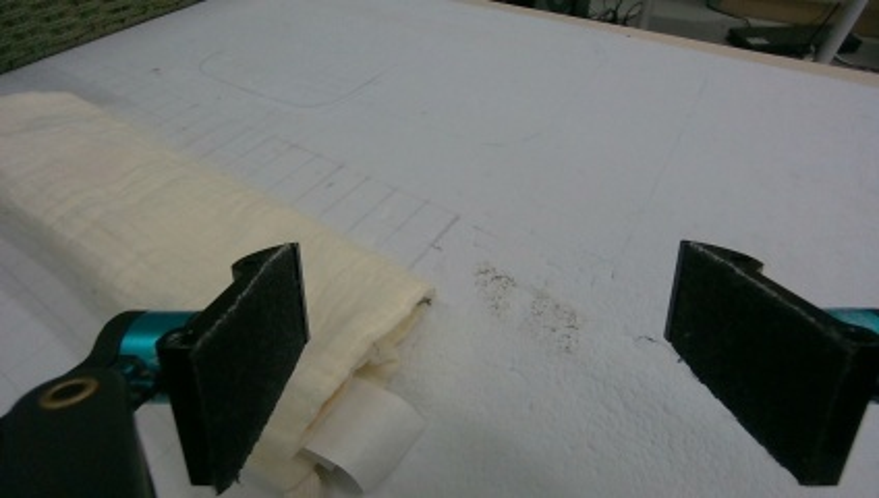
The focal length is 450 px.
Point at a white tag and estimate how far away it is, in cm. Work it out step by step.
Location: (363, 436)
Edges: (336, 472), (394, 394)
Size in pixels = √((394 − 336)² + (472 − 394)²) = 97 px
Real size ≈ 3.0 cm
Depth = focal length × real size ÷ size in pixels = 450 × 3.0 ÷ 97 = 13.9 cm
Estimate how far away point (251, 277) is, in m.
0.082
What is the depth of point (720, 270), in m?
0.082
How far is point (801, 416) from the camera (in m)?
0.065
